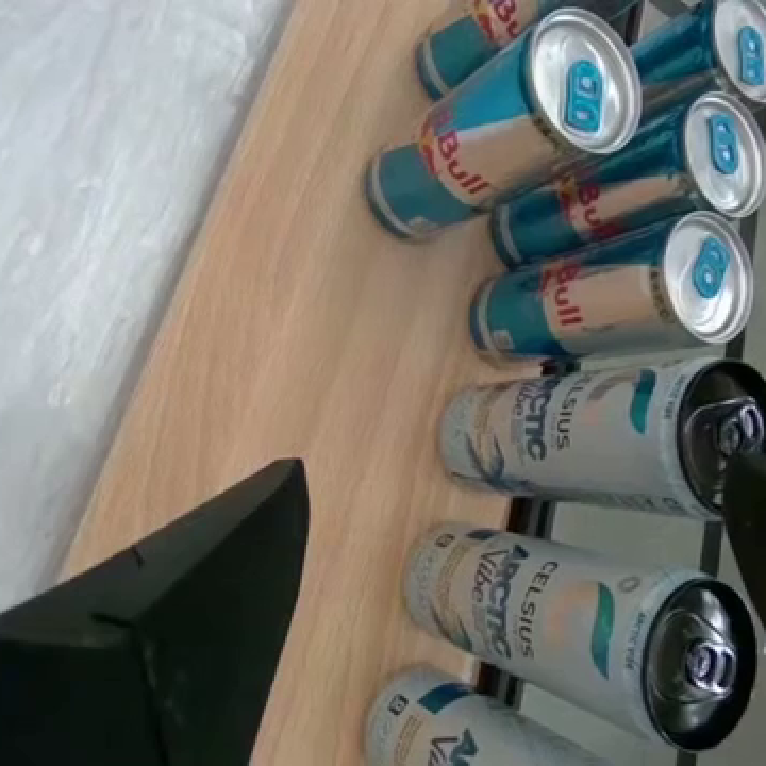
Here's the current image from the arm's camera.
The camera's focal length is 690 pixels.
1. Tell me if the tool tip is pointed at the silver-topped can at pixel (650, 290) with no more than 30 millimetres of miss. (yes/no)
No.
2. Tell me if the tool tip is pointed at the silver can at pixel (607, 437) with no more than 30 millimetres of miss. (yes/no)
No.
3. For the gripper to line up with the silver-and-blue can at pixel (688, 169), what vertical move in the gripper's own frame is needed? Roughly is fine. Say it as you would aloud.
Up by forty millimetres.
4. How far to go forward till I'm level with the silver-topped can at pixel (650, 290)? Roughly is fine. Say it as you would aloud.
One hundred sixty-seven millimetres.
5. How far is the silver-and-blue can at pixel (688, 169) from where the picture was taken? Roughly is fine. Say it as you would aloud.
Two hundred seventy-five millimetres.
